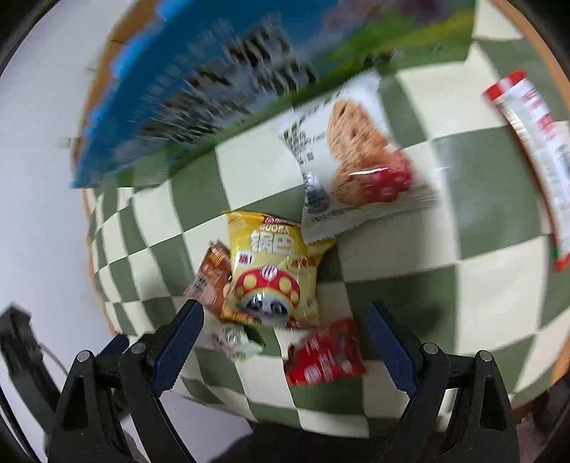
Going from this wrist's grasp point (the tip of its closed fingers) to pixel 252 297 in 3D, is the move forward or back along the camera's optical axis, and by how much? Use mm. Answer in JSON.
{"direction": "forward", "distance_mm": 27}

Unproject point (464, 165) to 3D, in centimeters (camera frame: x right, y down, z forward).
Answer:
(11.4, -4.8, 9.6)

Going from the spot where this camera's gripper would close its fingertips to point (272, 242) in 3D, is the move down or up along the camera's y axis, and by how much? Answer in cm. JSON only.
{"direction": "up", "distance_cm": 3.7}

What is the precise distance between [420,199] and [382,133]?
1.79 inches

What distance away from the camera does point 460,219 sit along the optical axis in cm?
10.5

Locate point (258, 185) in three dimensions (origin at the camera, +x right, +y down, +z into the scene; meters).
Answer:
(-0.020, -0.047, 0.175)

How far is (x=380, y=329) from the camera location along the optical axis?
0.292ft

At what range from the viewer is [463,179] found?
9.9 cm

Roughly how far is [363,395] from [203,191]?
251 millimetres

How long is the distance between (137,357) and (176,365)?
18mm

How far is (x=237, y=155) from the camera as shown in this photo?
0.179 m

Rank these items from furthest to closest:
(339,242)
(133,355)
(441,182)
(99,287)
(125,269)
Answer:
(99,287) → (125,269) → (339,242) → (441,182) → (133,355)

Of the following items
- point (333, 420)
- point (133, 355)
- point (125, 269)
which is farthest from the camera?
point (125, 269)

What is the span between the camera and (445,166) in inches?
4.08

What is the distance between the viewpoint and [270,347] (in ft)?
0.673

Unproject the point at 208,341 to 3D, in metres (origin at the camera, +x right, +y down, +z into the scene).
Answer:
(-0.093, 0.124, 0.244)

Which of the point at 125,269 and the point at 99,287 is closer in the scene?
the point at 125,269

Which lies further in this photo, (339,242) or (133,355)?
(339,242)

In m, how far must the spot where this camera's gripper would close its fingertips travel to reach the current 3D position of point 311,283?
0.035

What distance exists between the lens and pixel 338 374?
142 millimetres

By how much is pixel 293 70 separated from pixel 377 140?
60 millimetres

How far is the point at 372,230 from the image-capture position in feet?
0.453

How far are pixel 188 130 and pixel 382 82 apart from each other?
0.451 ft

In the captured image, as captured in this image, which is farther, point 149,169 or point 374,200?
point 149,169

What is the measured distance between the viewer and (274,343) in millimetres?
202

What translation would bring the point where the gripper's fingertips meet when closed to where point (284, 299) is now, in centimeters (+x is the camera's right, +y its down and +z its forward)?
(-0.1, 0.4, 2.4)

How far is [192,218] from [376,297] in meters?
0.189
